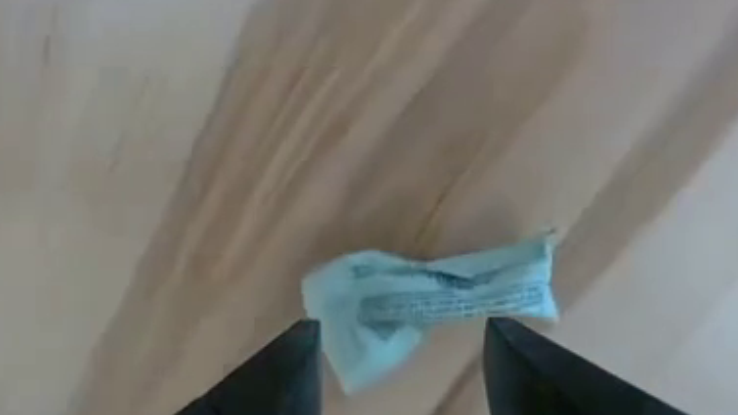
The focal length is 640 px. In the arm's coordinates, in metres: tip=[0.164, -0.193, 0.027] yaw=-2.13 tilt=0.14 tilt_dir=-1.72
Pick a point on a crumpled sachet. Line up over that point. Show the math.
Crumpled sachet: pixel (431, 294)
Spot straight below the gripper: (379, 280)
Error right in the image: about 0.012 m
Error up in the image: about -0.003 m
Image right, in the arm's axes = (cos(yaw), sin(yaw)) = (cos(-2.13), sin(-2.13)) = (-0.531, -0.848)
Image up, in the arm's axes = (-sin(yaw), cos(yaw)) = (0.848, -0.531)
Move = error right * image right + error up * image up = 0.012 * (-0.531, -0.848) + (-0.003) * (0.848, -0.531) = (-0.009, -0.009) m
Goal = tip + move = (0.164, -0.193) + (-0.009, -0.009) = (0.155, -0.202) m
Length of the move = sqrt((-0.009)^2 + (-0.009)^2) = 0.013 m
Lined up to begin with (within 0.02 m)? 0.013 < 0.02, so yes
